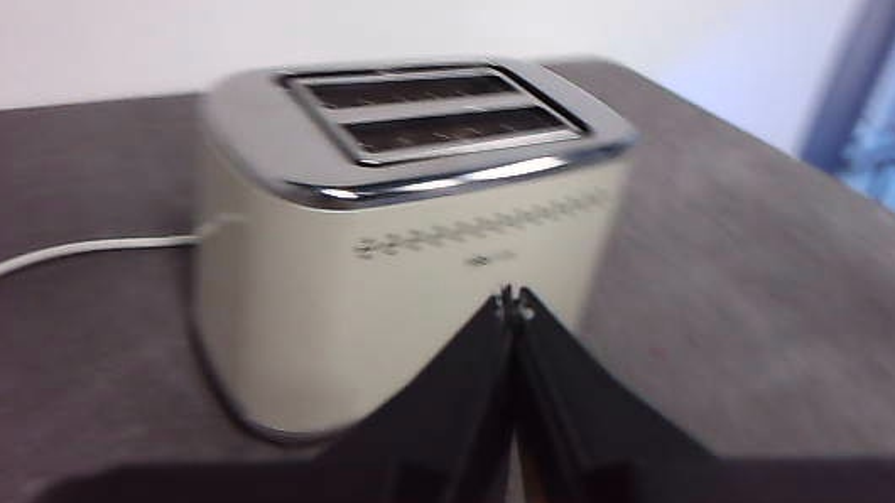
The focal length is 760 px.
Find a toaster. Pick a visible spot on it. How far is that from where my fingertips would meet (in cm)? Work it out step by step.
Where the fingertips would meet: at (512, 314), depth ≈ 13.3 cm
Toaster: at (377, 196), depth ≈ 36.6 cm
Forward = object depth − fingertip depth = 36.6 − 13.3 = 23.3 cm
Right of the fingertips ≈ -6.5 cm
Down from the fingertips ≈ -0.9 cm
Total distance = √(forward² + right² + down²) = √(23.3² + (-6.5)² + (-0.9)²) = 24.2 cm
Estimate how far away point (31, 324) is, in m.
0.482
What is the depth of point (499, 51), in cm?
106.7
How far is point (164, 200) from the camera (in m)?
0.626
